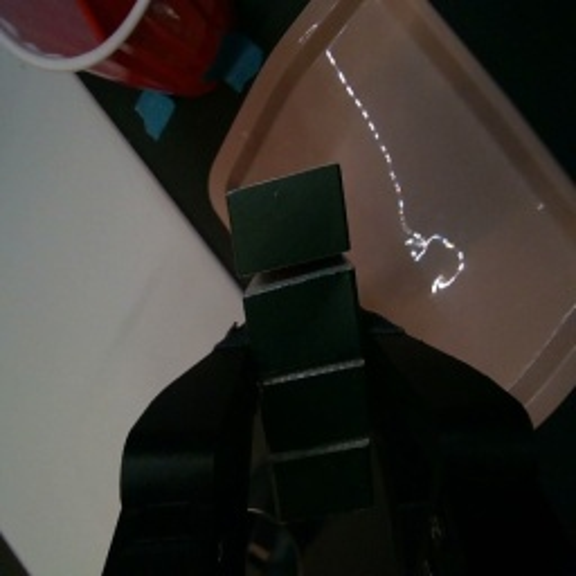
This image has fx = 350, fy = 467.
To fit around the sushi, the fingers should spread 33 mm.
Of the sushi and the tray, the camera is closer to the sushi.
